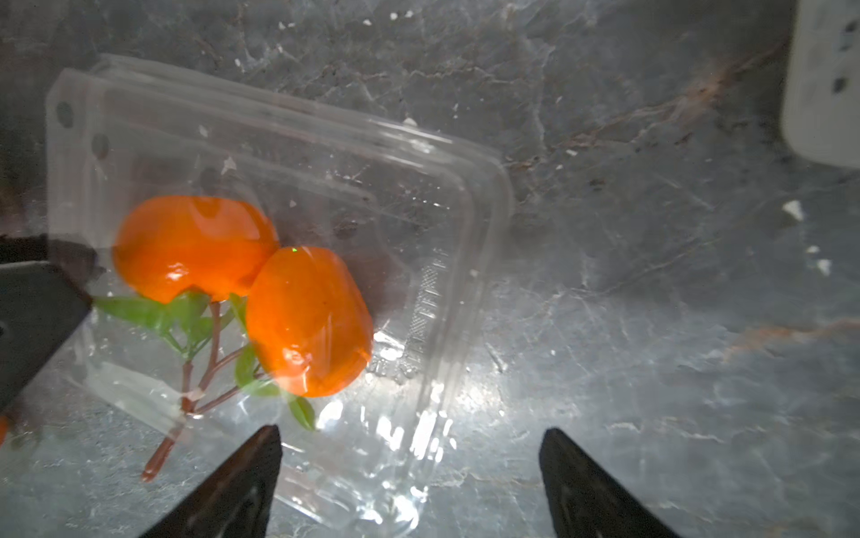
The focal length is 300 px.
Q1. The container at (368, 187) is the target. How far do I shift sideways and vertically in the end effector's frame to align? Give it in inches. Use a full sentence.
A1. The alignment correction needed for the container at (368, 187) in the tool frame is 1in left and 2in up.

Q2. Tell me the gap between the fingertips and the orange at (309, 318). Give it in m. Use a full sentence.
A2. From the fingertips, the distance to the orange at (309, 318) comes to 0.07m.

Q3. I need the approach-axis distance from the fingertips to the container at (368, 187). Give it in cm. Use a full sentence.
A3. Along the tool axis, the container at (368, 187) sits beyond the tool tip by 10cm.

